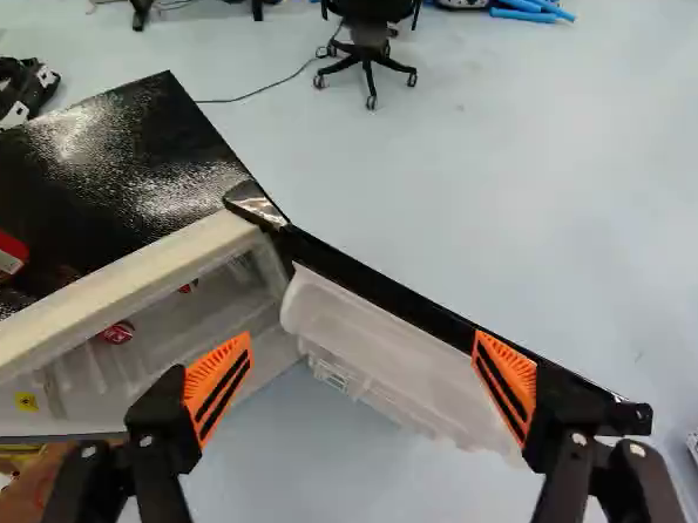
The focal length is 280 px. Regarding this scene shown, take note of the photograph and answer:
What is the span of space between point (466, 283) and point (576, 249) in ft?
2.06

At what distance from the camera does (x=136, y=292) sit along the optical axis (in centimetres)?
31.8

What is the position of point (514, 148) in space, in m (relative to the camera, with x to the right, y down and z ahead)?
(0.996, -0.680, 1.679)

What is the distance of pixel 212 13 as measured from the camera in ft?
7.50

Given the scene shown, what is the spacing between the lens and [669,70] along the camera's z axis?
2.23 meters

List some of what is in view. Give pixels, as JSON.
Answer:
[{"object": "door", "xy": [385, 365]}]

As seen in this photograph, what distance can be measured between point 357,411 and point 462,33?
113.97 inches

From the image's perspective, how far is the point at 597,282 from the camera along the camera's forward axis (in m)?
1.26

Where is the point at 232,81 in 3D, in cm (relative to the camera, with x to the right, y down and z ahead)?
(-75.5, -117.2, 190.9)

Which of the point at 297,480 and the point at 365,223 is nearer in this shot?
the point at 297,480

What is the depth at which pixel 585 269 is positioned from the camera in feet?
4.23

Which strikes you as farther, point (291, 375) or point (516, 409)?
point (291, 375)

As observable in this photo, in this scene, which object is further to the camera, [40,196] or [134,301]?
[40,196]

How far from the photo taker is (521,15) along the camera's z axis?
2410mm

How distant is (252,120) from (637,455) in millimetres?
2006

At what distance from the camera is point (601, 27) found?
2531 mm

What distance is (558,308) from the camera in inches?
46.80

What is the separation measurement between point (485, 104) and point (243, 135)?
155.7cm
